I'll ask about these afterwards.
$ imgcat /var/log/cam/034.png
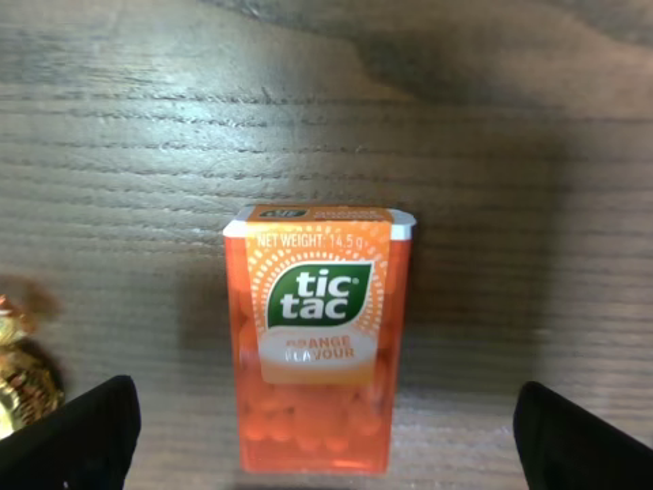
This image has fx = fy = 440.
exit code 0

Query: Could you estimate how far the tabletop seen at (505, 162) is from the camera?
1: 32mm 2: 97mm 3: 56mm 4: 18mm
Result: 2
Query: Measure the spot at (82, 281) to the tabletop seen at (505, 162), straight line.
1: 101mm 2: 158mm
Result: 1
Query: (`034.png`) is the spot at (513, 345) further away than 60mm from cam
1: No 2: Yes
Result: 2
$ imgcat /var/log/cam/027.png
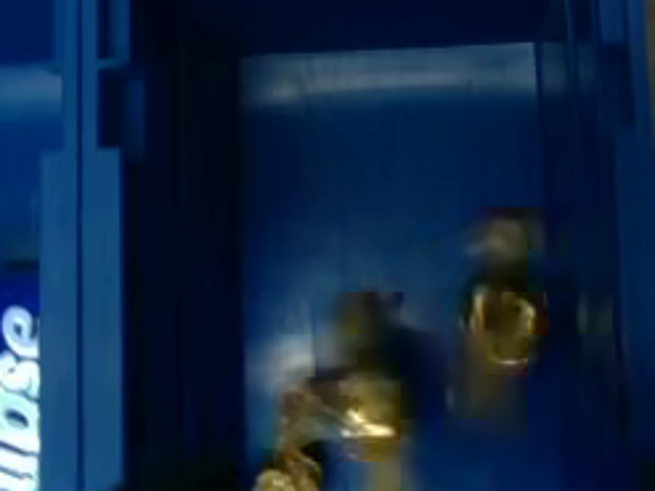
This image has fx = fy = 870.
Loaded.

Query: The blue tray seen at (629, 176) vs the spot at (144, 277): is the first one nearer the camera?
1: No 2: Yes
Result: 2
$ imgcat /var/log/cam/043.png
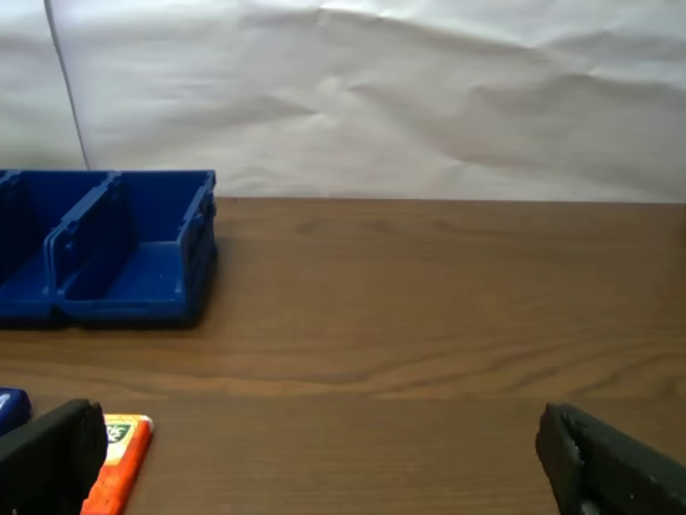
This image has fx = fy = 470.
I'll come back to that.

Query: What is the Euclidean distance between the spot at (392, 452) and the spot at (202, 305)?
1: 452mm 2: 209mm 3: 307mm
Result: 2
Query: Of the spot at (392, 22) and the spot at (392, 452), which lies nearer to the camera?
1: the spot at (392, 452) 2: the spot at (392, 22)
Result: 1
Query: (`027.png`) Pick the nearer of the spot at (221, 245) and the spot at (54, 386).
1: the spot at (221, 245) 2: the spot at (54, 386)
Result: 2
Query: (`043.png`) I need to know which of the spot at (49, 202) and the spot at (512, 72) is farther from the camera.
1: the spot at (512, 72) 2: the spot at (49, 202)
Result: 1
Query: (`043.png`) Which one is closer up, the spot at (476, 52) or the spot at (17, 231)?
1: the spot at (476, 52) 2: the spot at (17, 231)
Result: 2
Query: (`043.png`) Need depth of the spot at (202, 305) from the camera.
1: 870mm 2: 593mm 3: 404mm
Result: 3
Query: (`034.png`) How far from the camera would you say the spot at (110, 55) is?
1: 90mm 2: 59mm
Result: 1
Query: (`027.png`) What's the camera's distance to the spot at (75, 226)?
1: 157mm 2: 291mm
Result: 1
